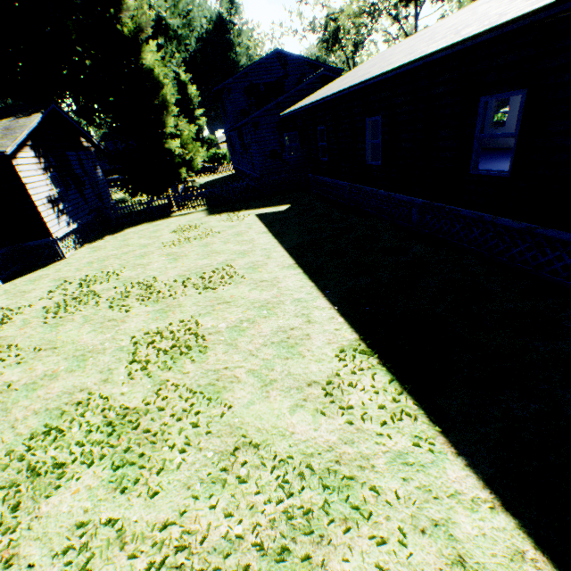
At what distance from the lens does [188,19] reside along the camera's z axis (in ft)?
86.6

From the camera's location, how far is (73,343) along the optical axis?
6594 mm

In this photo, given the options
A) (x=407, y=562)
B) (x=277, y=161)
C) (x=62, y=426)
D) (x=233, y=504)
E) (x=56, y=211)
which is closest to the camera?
(x=407, y=562)

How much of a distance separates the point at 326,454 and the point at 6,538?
3731 millimetres

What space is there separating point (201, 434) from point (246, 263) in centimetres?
601

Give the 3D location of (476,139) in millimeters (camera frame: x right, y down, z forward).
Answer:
(4457, -3397, 6648)

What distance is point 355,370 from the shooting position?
15.1ft

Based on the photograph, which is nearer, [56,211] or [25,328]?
[25,328]

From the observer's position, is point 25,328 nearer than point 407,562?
No

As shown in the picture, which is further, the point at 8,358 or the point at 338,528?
the point at 8,358

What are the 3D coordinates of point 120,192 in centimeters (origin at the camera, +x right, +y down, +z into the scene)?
(-2146, -1215, 3722)

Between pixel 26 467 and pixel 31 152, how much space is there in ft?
46.6

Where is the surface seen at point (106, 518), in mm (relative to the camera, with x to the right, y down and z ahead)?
(-1980, 2582, 3160)

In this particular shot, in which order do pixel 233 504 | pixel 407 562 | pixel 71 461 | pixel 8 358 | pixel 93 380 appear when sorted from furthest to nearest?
pixel 8 358
pixel 93 380
pixel 71 461
pixel 233 504
pixel 407 562

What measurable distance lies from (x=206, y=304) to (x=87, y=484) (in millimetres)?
4218

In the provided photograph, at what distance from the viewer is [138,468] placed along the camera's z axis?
3693 mm

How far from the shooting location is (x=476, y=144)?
264 inches

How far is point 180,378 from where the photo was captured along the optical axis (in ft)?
16.6

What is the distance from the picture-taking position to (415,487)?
3045 mm

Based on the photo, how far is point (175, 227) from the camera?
50.1 ft

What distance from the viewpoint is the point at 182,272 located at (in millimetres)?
9477

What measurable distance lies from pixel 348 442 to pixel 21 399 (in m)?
5.82

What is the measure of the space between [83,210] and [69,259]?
178 inches
